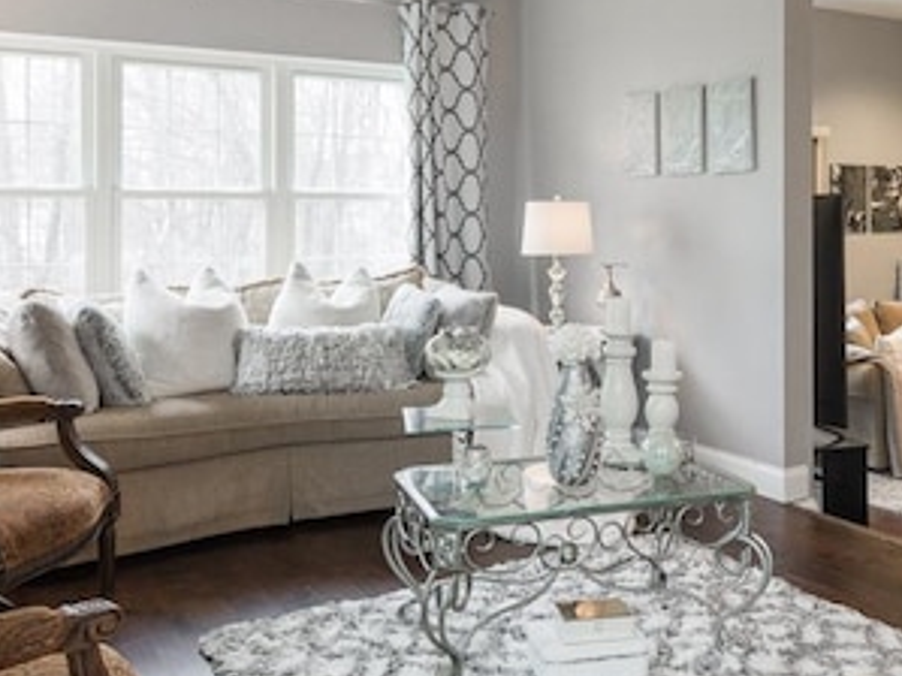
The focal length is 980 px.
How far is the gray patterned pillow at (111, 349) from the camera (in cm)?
355.3
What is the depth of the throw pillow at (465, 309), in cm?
426.2
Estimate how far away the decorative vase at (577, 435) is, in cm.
260.2
